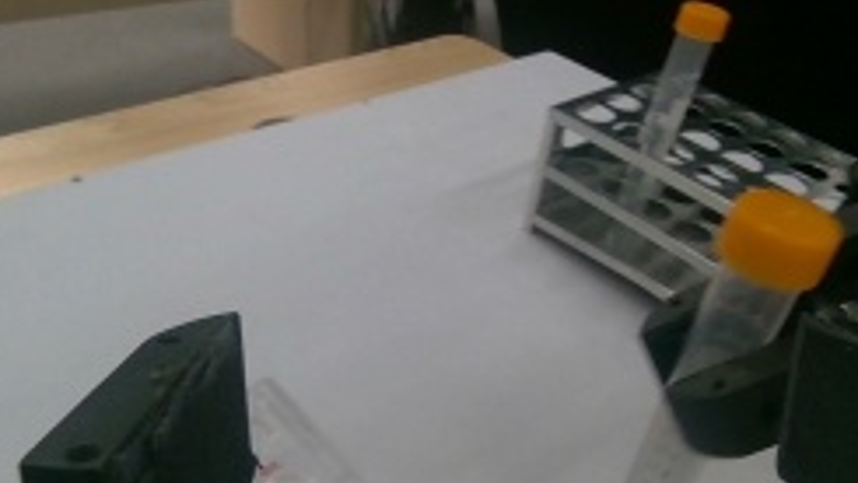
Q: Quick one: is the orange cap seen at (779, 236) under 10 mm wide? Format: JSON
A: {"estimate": false}
